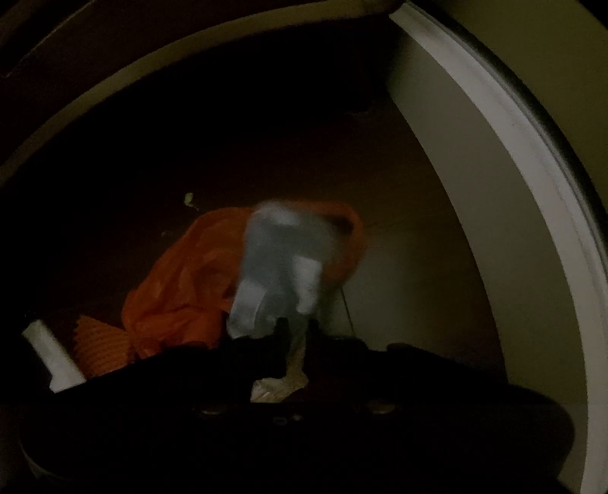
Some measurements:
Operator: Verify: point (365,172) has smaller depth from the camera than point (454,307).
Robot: nope
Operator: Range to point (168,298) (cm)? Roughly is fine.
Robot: 18 cm
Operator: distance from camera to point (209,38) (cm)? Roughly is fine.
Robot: 15 cm
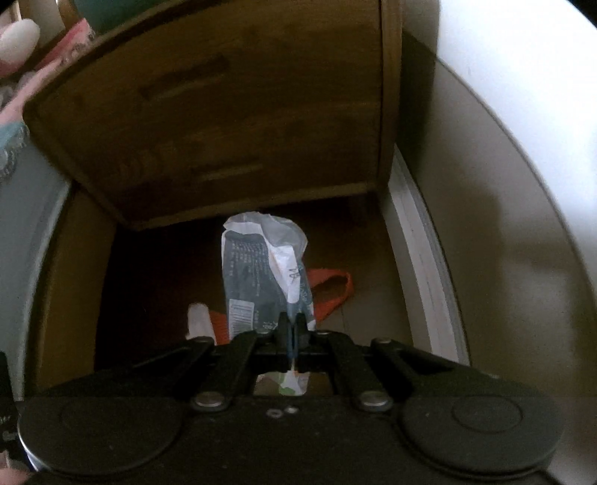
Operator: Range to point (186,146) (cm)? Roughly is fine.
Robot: 34 cm
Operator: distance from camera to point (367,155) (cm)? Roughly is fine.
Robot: 38 cm
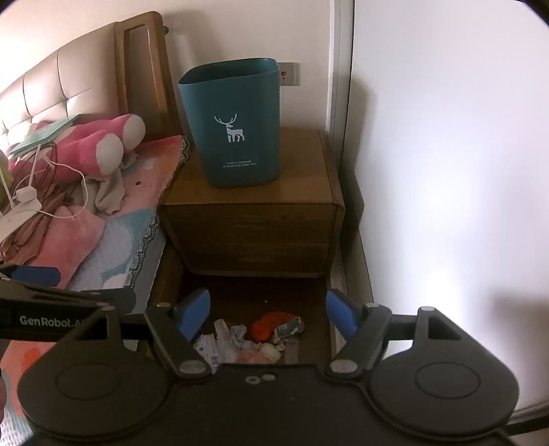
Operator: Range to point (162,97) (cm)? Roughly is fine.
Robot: 64 cm
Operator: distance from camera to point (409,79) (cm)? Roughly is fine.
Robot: 29 cm
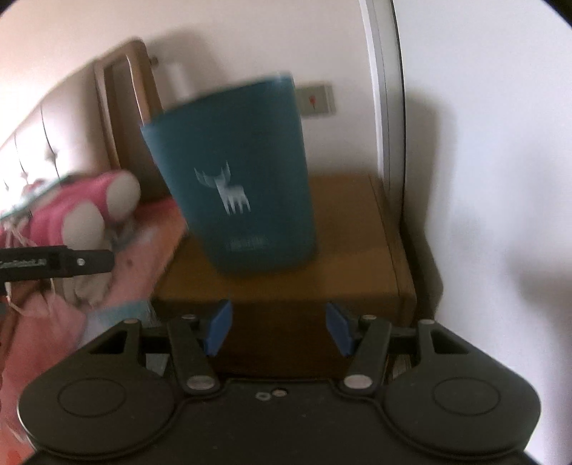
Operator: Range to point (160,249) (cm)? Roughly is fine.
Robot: 55 cm
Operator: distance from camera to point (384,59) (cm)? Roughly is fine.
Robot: 41 cm
